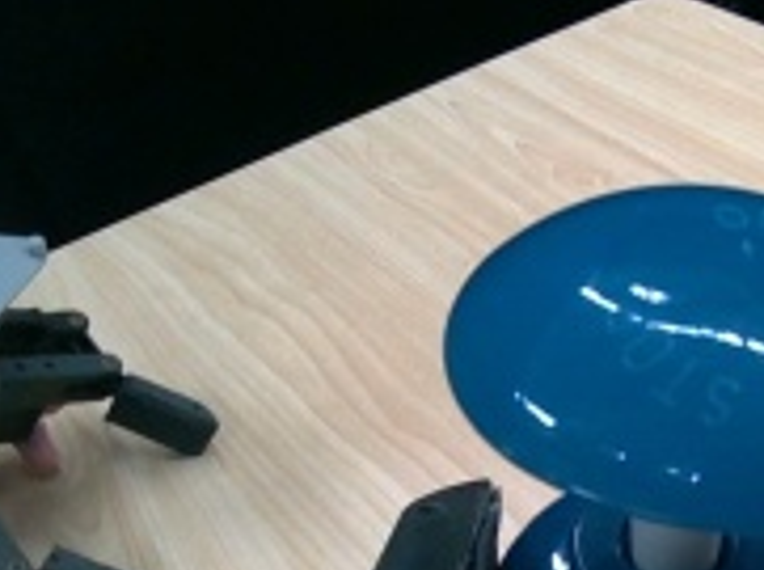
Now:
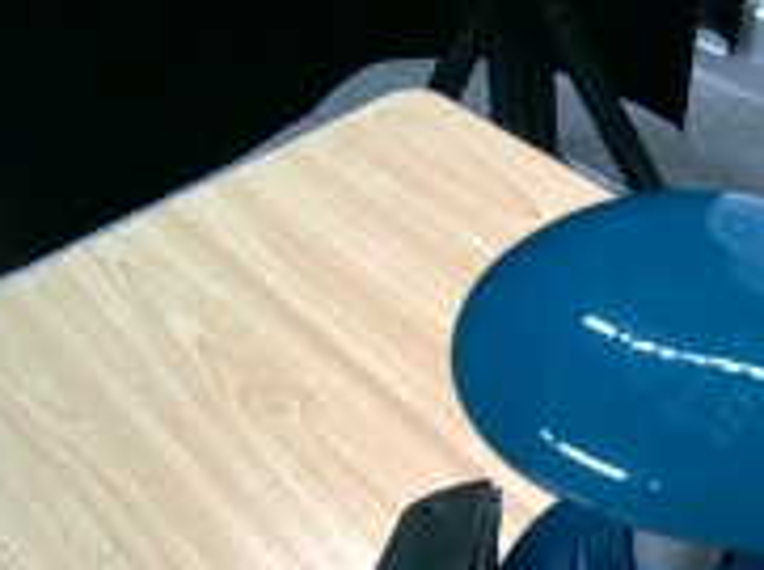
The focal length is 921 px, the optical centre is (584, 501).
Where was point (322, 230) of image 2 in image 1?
[603, 79]
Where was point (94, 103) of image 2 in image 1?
[337, 81]
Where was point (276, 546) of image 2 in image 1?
hidden
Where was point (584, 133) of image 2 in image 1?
hidden
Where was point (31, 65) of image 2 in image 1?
[293, 45]
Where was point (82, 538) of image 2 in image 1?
[451, 254]
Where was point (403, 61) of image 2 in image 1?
hidden
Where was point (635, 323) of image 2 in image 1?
moved
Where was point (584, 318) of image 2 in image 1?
moved
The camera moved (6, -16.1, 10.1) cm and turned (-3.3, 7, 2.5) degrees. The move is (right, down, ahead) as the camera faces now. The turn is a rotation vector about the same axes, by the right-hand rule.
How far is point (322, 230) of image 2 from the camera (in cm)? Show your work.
Same point in image 1: (603, 79)
Lens distortion: small
Corrected for the turn = (603, 79) rotated by (3.3, -7, -2.5) degrees = (469, 12)
Disparity in y = 12 - 230 = -218 px
Pixels from centre = 12 - 501 = -489 px
Depth = (focal length · move down - pixels from centre · move ahead) / disparity = (921 · (-16.1) - (-489) · 10.1) / (-218) = (-14828.1 - (-4938.9)) / (-218) = -9889.2 / (-218) = 45.4 cm
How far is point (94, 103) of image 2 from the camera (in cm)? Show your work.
Same point in image 1: (337, 81)
Lens distortion: small
Corrected for the turn = (337, 81) rotated by (3.3, -7, -2.5) degrees = (181, 9)
Disparity in y = 9 - 103 = -94 px
Pixels from centre = 9 - 501 = -492 px
Depth = (focal length · move down - pixels from centre · move ahead) / disparity = (921 · (-16.1) - (-492) · 10.1) / (-94) = (-14828.1 - (-4969.2)) / (-94) = -9858.9 / (-94) = 104.9 cm
